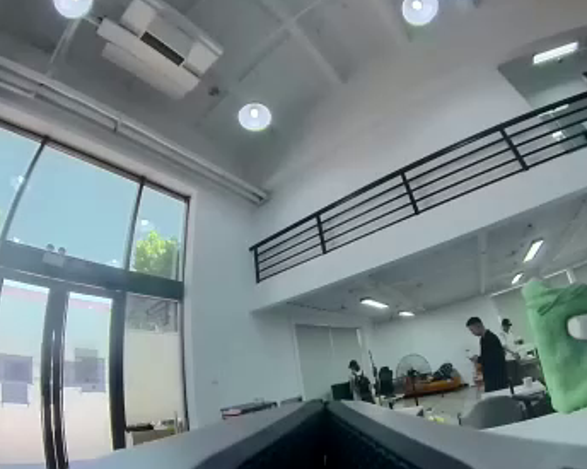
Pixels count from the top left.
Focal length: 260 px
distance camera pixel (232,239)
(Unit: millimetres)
around 4634 millimetres
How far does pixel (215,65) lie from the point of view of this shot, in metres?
around 3.801 metres
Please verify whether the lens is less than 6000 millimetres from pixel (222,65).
yes
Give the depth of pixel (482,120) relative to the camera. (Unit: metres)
around 2.949 metres
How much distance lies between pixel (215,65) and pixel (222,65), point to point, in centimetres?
around 10.6 centimetres
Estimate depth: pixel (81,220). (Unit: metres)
around 2.965 metres
